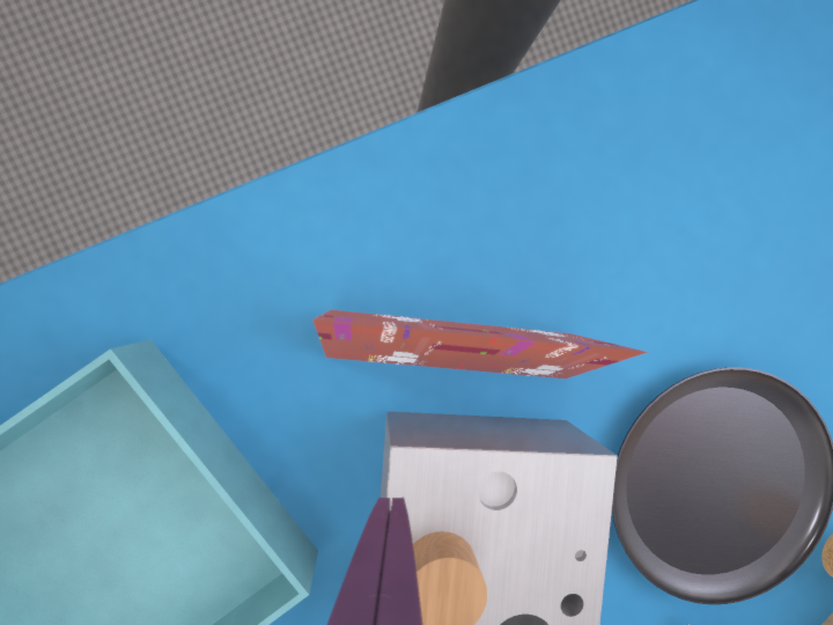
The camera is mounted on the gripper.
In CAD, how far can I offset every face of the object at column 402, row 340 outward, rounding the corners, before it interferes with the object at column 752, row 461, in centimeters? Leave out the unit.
4.6
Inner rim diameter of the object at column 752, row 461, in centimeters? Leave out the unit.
14.5
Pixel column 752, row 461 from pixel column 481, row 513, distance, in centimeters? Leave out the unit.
19.4
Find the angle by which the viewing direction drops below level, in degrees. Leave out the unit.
84
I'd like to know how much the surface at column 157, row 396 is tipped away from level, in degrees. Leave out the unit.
89
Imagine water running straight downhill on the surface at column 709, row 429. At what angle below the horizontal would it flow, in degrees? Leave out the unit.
0
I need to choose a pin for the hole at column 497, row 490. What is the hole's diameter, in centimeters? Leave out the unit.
1.9
